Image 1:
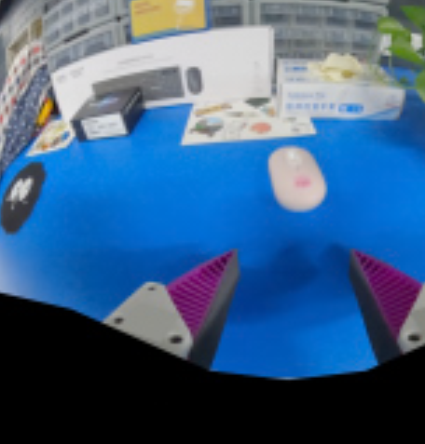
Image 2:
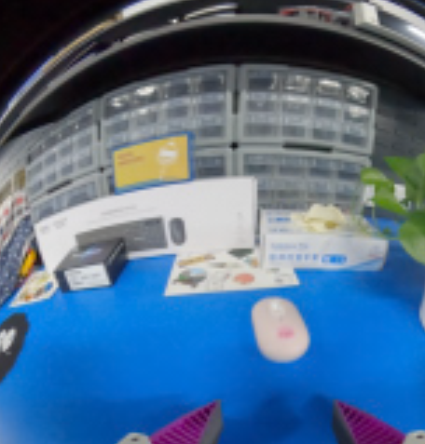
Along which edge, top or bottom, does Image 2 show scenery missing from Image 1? top
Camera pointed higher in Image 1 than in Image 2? no
